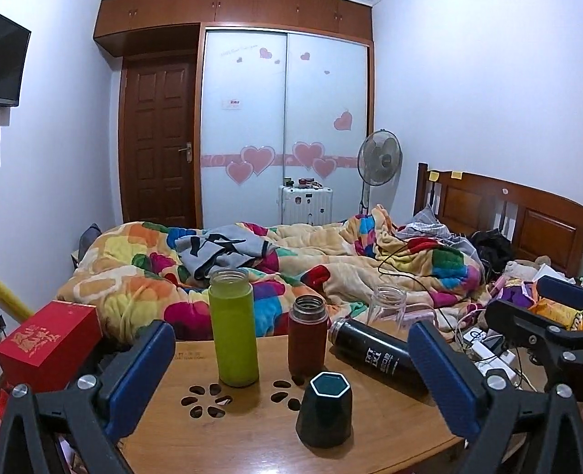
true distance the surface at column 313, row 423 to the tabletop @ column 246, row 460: 0.1 meters
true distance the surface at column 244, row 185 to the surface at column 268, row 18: 1.5 meters
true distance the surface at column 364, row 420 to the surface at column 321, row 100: 2.4 meters
